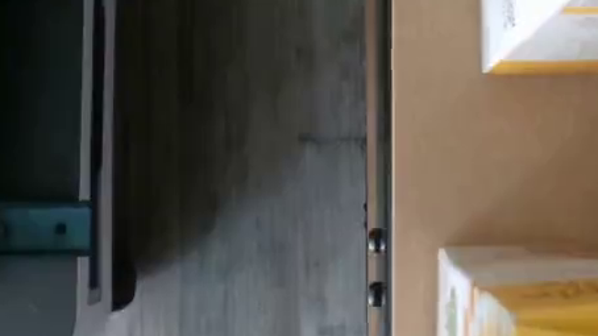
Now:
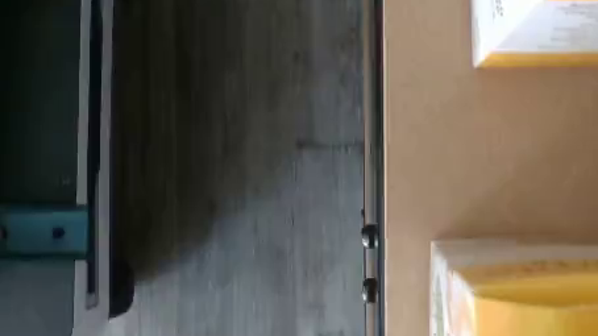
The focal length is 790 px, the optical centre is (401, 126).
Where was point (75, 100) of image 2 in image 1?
[78, 96]
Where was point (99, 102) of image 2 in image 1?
[102, 97]
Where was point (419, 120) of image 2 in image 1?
[428, 127]
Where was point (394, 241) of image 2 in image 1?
[402, 248]
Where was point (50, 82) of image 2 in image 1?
[53, 78]
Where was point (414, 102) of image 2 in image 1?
[423, 108]
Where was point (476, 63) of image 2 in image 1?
[485, 69]
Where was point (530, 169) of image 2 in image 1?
[539, 176]
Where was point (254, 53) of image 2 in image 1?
[257, 47]
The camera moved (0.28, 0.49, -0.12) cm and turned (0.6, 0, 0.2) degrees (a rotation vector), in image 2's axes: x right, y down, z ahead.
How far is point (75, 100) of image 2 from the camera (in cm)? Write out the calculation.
Same point in image 1: (78, 96)
Lens distortion: small
Without the rotation = (78, 96) rotated by (-0.6, 0, -0.2) degrees = (78, 105)
Disparity in y = 105 - 100 = 5 px, too small to triangulate
Estimated depth ≈ 65.1 cm
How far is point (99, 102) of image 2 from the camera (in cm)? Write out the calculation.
Same point in image 1: (102, 97)
Lens distortion: small
Without the rotation = (102, 97) rotated by (-0.6, 0, -0.2) degrees = (102, 106)
Disparity in y = 106 - 102 = 4 px, too small to triangulate
Estimated depth ≈ 69.1 cm
